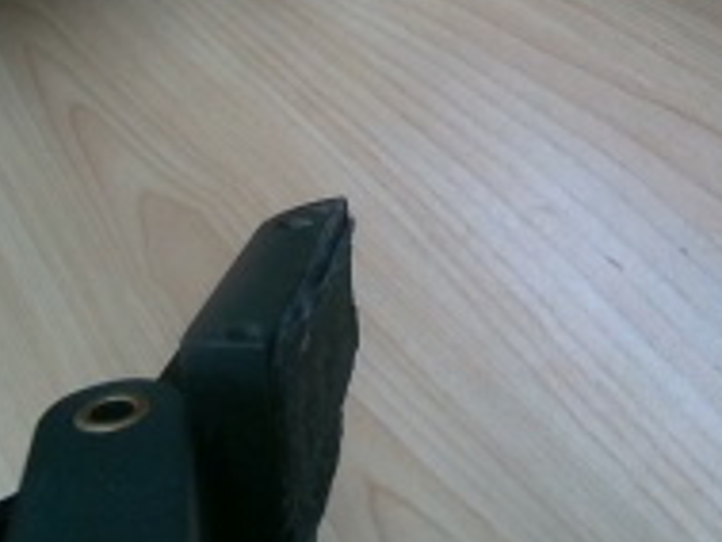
Tell me whether pixel (448, 70) is closer to the camera than pixel (326, 227).
A. No
B. Yes
Answer: A. No
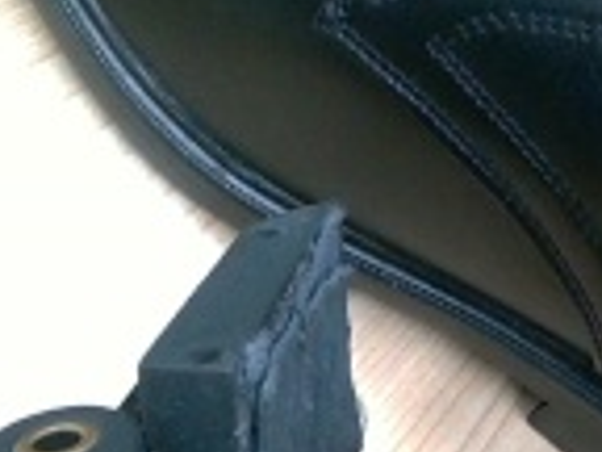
Tell me whether pixel (106, 441) is closer to the camera than pixel (48, 115).
A. No
B. Yes
Answer: B. Yes
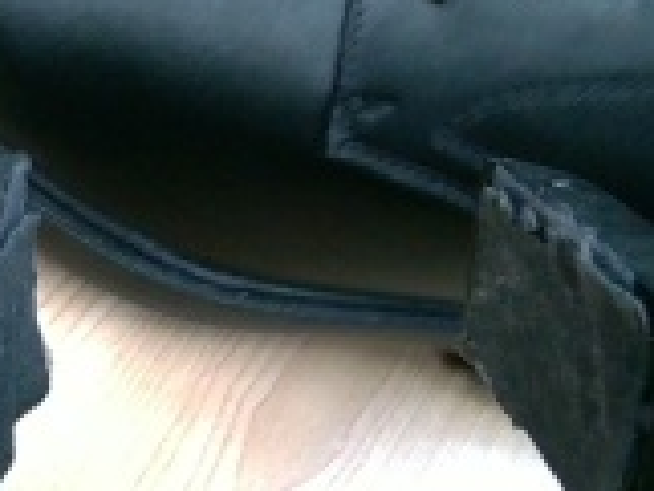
Tell me whether pixel (566, 314) is closer to the camera than pixel (327, 257).
A. Yes
B. No
Answer: A. Yes
